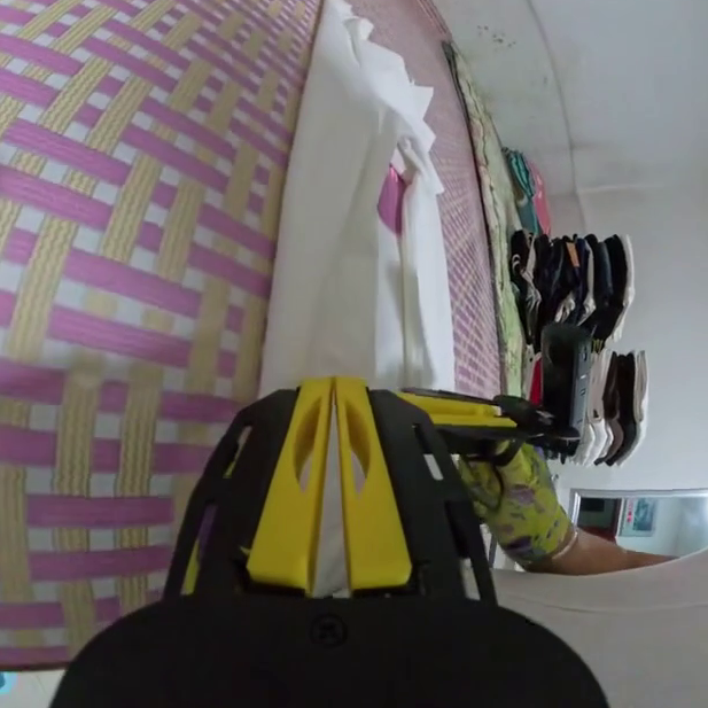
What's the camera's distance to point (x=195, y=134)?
Maybe 171 millimetres.
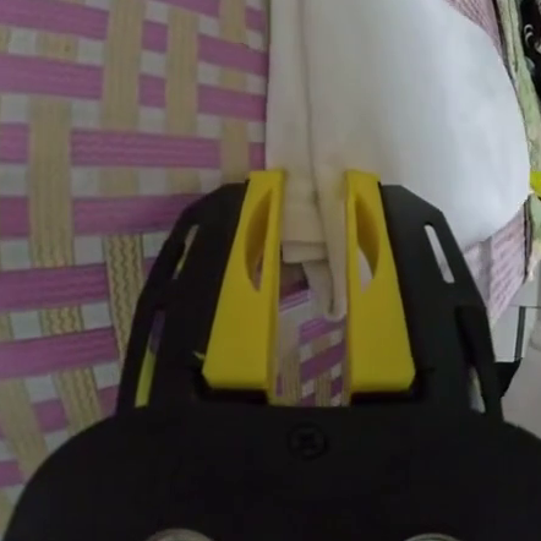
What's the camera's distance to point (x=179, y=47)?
Maybe 134 millimetres.
